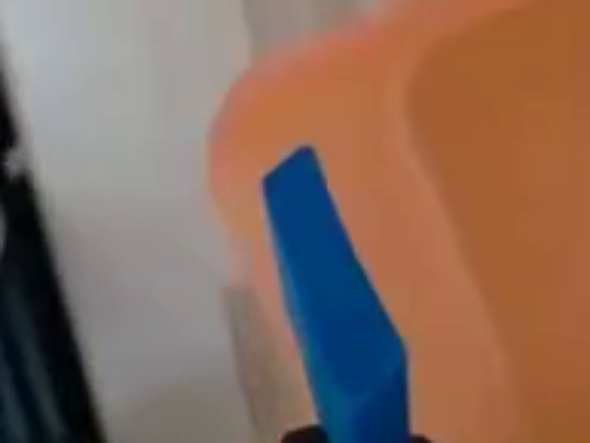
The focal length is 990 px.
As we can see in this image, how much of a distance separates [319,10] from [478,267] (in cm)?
6.3

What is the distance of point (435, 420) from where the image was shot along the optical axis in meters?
0.23

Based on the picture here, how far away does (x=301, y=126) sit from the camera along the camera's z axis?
0.710 ft

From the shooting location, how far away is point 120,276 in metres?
0.25

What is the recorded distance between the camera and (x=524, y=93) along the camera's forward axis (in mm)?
195

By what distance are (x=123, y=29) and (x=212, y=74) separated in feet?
0.08

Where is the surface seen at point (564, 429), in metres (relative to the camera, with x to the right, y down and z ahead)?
(0.059, 0.046, 0.215)

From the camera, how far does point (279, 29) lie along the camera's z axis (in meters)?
0.21

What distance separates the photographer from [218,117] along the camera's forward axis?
22.4 cm

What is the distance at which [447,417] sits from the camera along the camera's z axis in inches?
8.92

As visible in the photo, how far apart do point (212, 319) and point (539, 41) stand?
4.11 inches

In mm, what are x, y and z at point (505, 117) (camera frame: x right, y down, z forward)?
(41, -20, 198)

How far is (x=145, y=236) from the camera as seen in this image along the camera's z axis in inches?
9.67

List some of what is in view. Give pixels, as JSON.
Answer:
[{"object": "blue eraser block", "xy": [337, 349]}]

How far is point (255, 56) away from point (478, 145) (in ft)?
0.17
